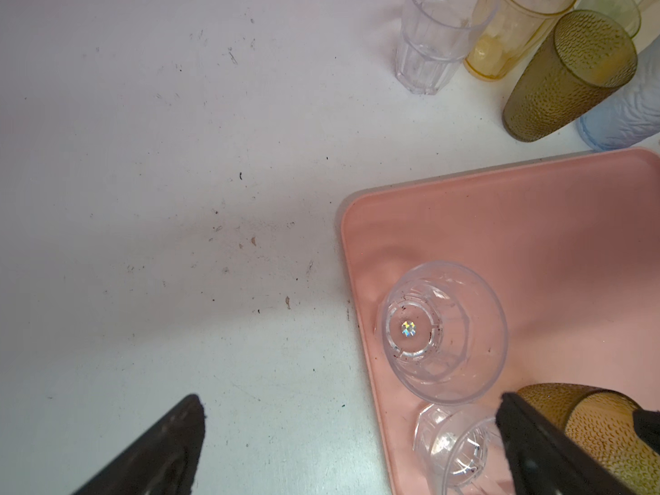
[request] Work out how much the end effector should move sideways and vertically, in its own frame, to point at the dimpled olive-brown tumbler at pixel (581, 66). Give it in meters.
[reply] Right by 0.211 meters, then up by 0.096 meters
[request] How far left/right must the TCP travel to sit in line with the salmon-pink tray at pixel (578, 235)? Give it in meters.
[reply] Right by 0.240 meters
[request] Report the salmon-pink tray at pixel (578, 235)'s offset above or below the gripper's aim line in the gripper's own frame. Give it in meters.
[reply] Down by 0.051 meters
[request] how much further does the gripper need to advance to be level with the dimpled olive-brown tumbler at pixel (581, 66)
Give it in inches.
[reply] ~9.9 inches
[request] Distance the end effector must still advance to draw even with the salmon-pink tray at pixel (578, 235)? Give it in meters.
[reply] ~0.224 meters
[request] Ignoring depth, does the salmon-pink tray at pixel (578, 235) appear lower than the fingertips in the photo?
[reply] No
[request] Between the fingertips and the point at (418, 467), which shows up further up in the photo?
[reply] The fingertips
